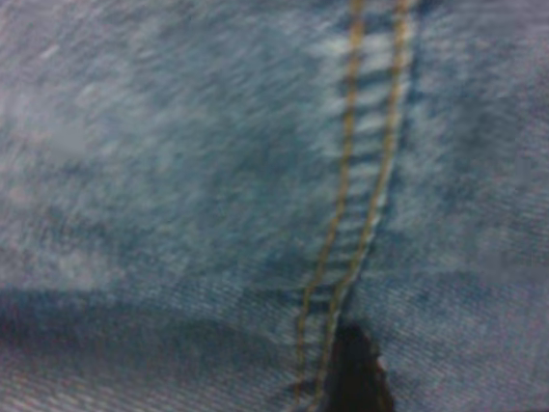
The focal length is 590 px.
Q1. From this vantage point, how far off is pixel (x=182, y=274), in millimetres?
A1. Approximately 113 millimeters

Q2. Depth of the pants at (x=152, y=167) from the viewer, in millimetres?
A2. Approximately 104 millimeters

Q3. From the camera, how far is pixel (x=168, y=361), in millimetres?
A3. Approximately 119 millimeters

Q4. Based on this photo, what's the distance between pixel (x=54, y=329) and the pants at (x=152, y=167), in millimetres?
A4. Approximately 40 millimeters

